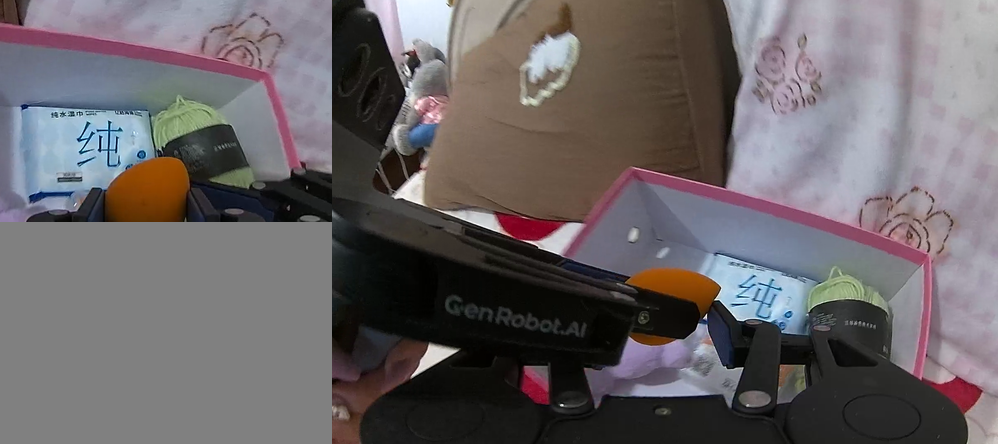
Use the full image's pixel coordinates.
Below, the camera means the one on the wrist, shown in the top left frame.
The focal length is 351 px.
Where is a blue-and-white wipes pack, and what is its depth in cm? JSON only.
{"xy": [88, 150], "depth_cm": 28.6}
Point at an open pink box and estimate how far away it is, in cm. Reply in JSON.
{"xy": [93, 42], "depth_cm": 22.9}
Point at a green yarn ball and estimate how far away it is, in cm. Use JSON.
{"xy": [201, 145], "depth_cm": 28.6}
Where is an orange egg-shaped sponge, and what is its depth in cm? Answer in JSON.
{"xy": [147, 197], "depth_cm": 14.1}
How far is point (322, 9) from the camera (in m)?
0.296
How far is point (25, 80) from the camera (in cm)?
25.7
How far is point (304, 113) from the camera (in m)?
0.371
